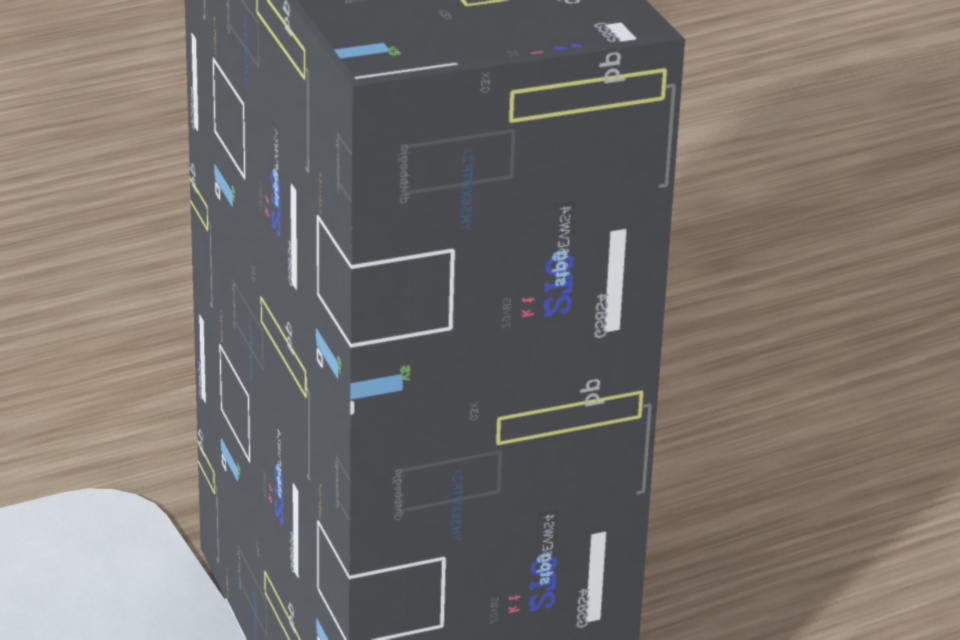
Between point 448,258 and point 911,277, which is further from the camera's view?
point 911,277

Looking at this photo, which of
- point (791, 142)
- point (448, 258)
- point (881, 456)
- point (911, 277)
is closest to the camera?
point (448, 258)

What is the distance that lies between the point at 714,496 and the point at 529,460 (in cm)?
14.3

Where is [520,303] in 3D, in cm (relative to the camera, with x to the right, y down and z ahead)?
(0.7, -0.3, 45.1)

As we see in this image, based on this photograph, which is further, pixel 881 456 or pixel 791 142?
pixel 791 142

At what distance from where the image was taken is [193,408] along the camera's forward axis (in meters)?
0.628

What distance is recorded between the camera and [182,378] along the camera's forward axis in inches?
25.15

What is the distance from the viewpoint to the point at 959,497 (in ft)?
1.991

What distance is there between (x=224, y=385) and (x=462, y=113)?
12.3cm

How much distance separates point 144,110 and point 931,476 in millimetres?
259

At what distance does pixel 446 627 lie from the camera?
0.481 meters

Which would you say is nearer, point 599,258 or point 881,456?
point 599,258

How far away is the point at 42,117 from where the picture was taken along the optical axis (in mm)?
750

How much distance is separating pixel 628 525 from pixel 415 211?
8.3 cm

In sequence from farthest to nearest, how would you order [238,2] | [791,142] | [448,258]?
[791,142]
[238,2]
[448,258]

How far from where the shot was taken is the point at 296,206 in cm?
46.0

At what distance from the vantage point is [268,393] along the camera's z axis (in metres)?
0.500

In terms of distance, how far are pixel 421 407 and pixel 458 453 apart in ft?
0.042

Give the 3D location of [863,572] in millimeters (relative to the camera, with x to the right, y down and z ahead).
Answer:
(82, 54, 582)

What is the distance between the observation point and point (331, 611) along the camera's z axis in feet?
1.584

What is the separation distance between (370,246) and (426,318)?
0.060ft

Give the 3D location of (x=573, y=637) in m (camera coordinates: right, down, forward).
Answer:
(0.017, 0.058, 0.494)

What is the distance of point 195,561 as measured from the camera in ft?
1.887
